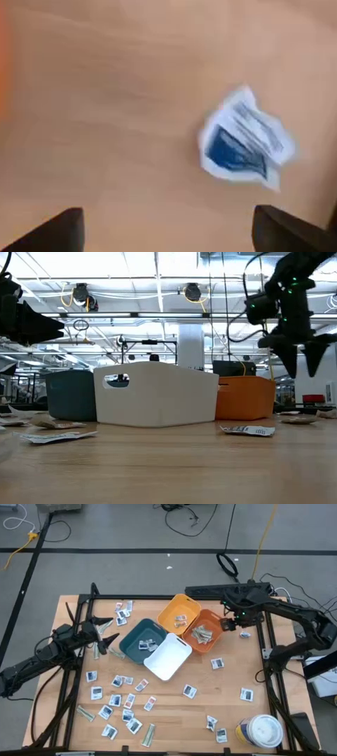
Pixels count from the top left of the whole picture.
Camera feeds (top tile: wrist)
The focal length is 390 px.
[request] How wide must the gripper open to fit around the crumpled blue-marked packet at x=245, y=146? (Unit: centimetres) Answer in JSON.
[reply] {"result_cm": 5.1}
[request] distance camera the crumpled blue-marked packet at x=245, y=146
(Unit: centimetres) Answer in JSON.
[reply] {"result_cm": 20.2}
